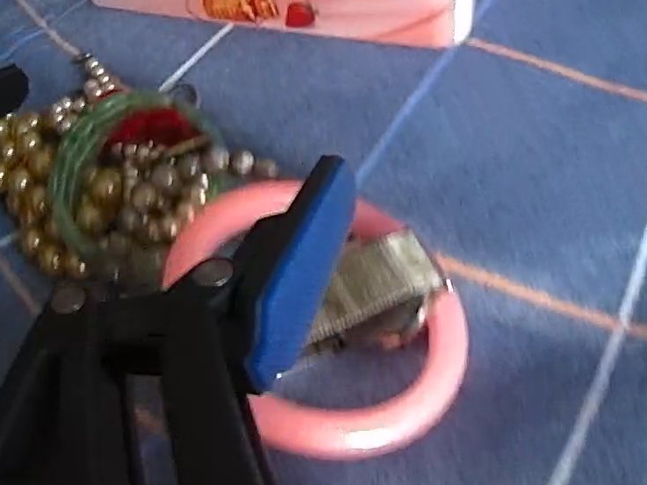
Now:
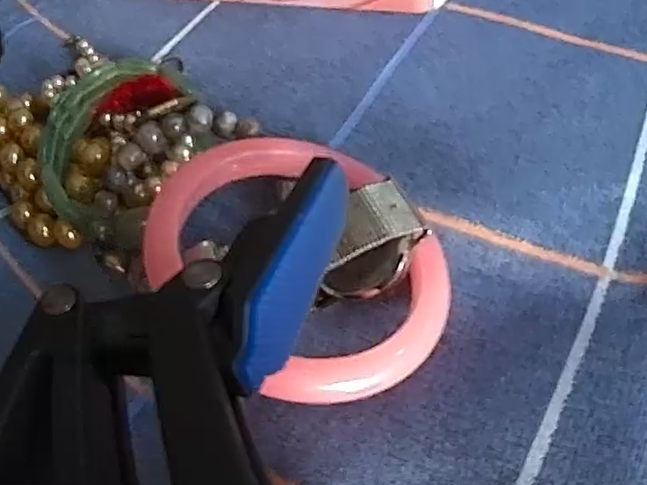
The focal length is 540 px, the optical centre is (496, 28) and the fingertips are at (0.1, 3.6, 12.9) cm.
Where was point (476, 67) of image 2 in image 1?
[497, 108]
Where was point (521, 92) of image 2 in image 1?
[542, 137]
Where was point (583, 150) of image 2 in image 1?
[601, 199]
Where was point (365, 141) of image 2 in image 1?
[384, 185]
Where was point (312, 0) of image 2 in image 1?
[329, 29]
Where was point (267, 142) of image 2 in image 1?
[284, 185]
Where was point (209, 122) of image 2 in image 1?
[225, 163]
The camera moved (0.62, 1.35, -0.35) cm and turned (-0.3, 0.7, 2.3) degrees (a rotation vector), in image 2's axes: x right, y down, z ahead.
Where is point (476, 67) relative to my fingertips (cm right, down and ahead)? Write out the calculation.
In image 1: (497, 108)
Lens distortion: small
Corrected for the turn = (497, 108) rotated by (0.3, -0.7, -2.3) degrees = (494, 105)
Disparity in y = 105 − 67 = 38 px
Pixels from centre = 105 − 28 = 77 px
Depth = (focal length × move down − pixels from centre × move ahead) ÷ disparity = (540 × 1.35 − 77 × (-0.35)) ÷ 38 = (729 − (-26.95)) ÷ 38 = 755.95 ÷ 38 = 19.9 cm
Right of the camera = (x − centre x) × depth ÷ focal length = (476 − 496) × 19.9 ÷ 540 = -0.7 cm
Down from the camera = (y − centre y) × depth ÷ focal length = (67 − 28) × 19.9 ÷ 540 = 1.4 cm
Offset = (right, down, depth) − fingertips = (-0.7, 1.4, 19.9) − (0.1, 3.6, 12.9) = (-0.8, -2.2, 7.0) cm
Is that point where the fingertips would close? no
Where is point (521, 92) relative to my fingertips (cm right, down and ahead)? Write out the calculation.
In image 1: (542, 137)
Lens distortion: small
Corrected for the turn = (542, 137) rotated by (0.3, -0.7, -2.3) degrees = (540, 132)
Disparity in y = 132 − 92 = 40 px
Pixels from centre = 132 − 28 = 104 px
Depth = (focal length × move down − pixels from centre × move ahead) ÷ disparity = (540 × 1.35 − 104 × (-0.35)) ÷ 40 = (729 − (-36.4)) ÷ 40 = 765.4 ÷ 40 = 19.1 cm
Right of the camera = (x − centre x) × depth ÷ focal length = (521 − 496) × 19.1 ÷ 540 = 0.9 cm
Down from the camera = (y − centre y) × depth ÷ focal length = (92 − 28) × 19.1 ÷ 540 = 2.3 cm
Offset = (right, down, depth) − fingertips = (0.9, 2.3, 19.1) − (0.1, 3.6, 12.9) = (0.8, -1.3, 6.2) cm
Is that point where the fingertips would close? no
